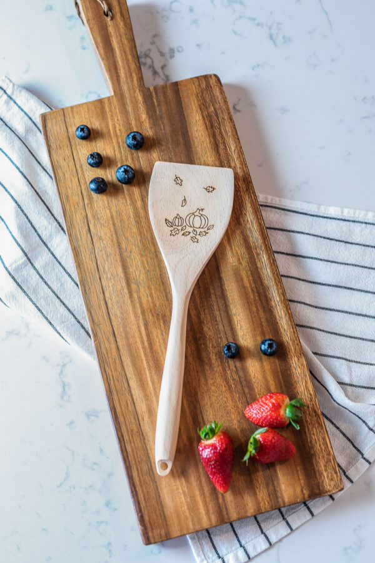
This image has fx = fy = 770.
Prompt: What gripper opening do I need for the red strawberry at pixel [217, 454]?
A: 3.0 cm B: 6.0 cm
Response: A

Prompt: What would the light wood spatula at pixel [184, 260] measure tip to tip?
A: 22.2 cm B: 15.8 cm C: 31.0 cm D: 11.3 cm
Response: C

Prompt: Tell me how far into the scene the red strawberry at pixel [217, 454] sits, measured from the camera.
A: 104.5 cm B: 70.5 cm
Response: B

